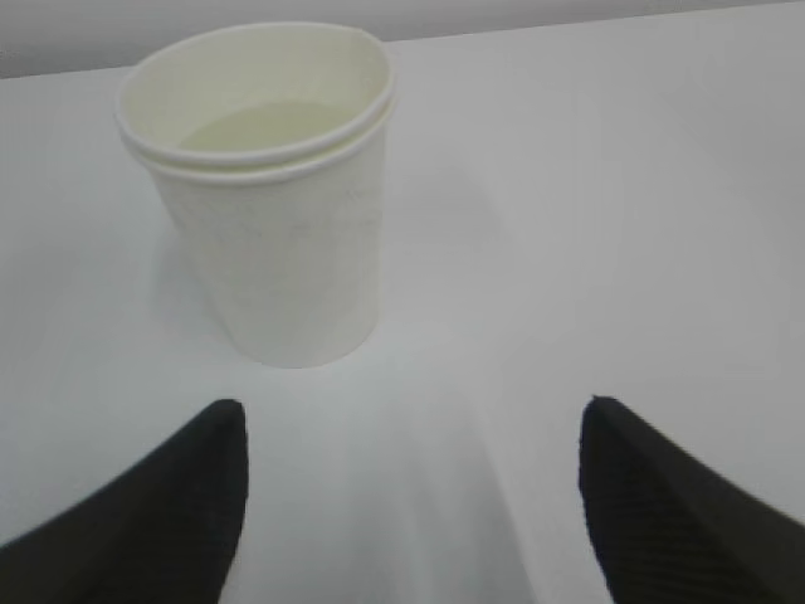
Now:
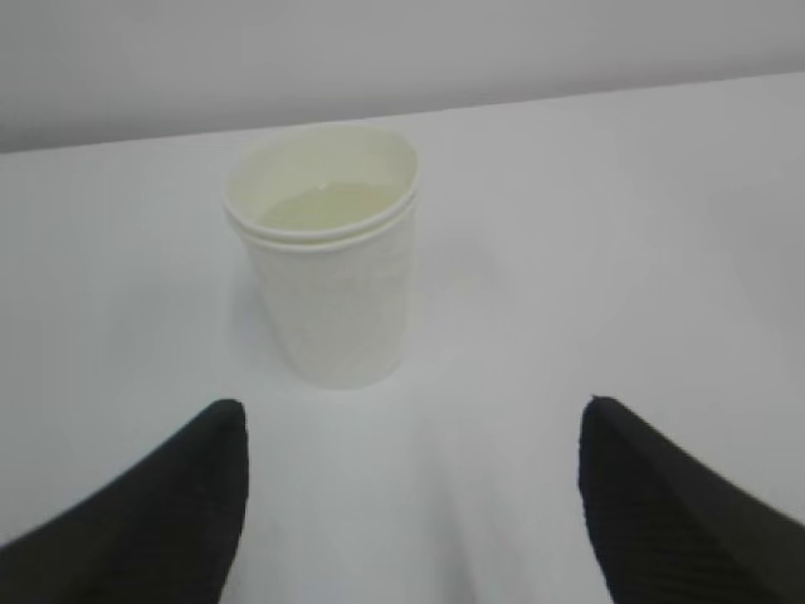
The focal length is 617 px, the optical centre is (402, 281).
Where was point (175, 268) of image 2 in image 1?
[88, 223]
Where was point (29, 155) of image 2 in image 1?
out of view
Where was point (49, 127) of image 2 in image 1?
out of view
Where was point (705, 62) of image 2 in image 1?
out of view
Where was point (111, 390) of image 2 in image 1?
out of view
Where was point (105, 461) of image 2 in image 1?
out of view
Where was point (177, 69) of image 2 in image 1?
out of view
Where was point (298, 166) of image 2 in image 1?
[229, 78]
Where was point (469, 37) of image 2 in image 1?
out of view
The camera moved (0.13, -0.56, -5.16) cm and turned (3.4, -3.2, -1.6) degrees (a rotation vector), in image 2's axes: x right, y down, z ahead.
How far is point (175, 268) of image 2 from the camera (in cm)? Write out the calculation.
Same point in image 1: (88, 223)
Lens distortion: small
Corrected for the turn = (88, 223) rotated by (-3.4, 3.2, 1.6) degrees = (133, 253)
Shift in x = 133 − 175 = -42 px
Pixels from centre = 133 − 402 = -269 px
Depth = (focal length × move right − pixels from centre × move ahead) ÷ shift = (617 × 0.13 − (-269) × (-5.16)) ÷ (-42) = (80.21 − 1388.04) ÷ (-42) = -1307.83 ÷ (-42) = 31.1 cm
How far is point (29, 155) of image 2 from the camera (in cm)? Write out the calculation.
Same point in image 1: out of view, so can't triangulate
Depth by eye ≈ 41.6 cm
